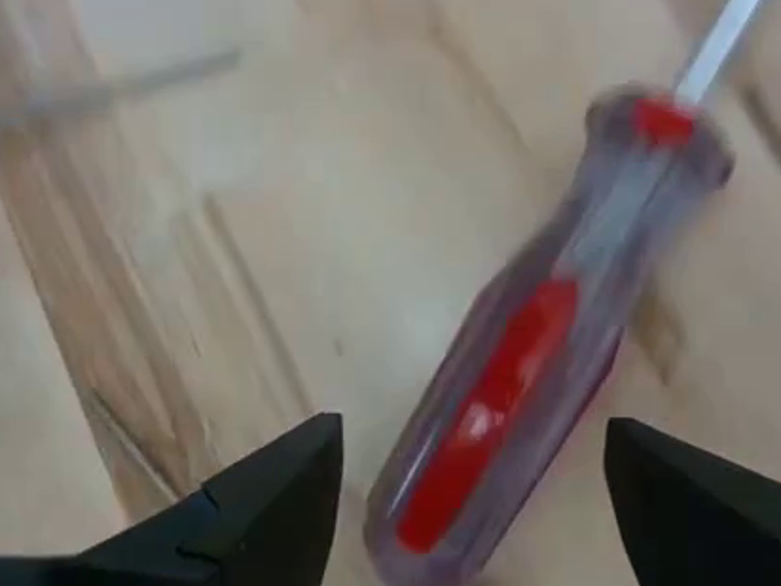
Report the distance the screwdriver seen at (539,353) lies ahead of the fingertips along the gripper's heading. [meters] Roughly is fine.
0.01 m
do i go right to grab the screwdriver seen at (539,353)?
(A) Yes
(B) No
(A)
